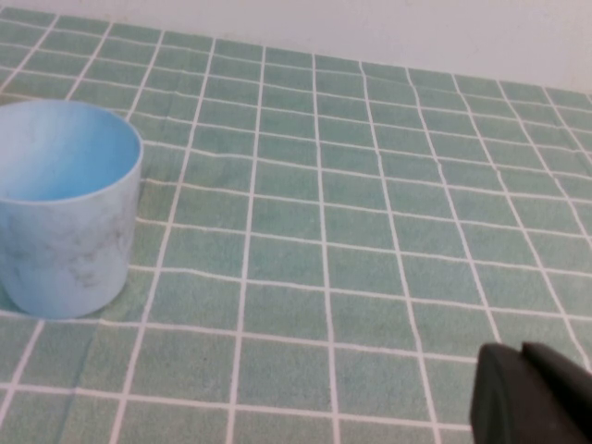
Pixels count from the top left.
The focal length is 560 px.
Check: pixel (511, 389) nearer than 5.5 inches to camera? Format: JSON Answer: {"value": true}
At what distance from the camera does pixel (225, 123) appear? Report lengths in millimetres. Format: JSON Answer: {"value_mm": 444}
